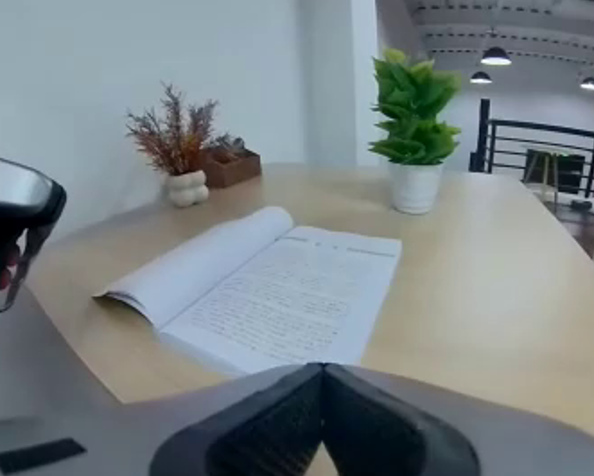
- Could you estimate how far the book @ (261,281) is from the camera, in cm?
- 30.6 cm
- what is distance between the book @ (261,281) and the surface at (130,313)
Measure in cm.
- 15.8 cm
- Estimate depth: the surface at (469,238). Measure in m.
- 0.375 m
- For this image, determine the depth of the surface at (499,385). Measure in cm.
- 15.9 cm
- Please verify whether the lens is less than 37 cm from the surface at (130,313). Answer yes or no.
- Yes
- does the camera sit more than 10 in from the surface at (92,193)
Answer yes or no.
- Yes
